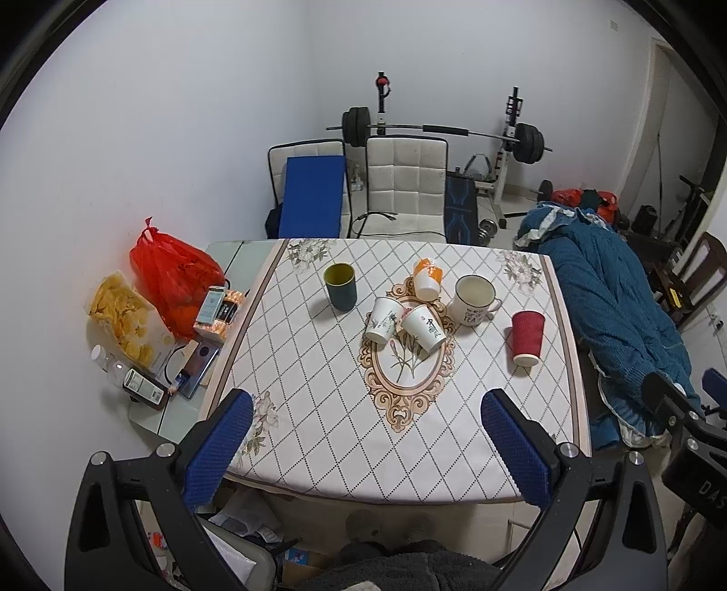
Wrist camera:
> Find the white mug in the camera frame (x right, y down, z forward) and report its coordinates in centimeters.
[23.7, -2.0, 57.9]
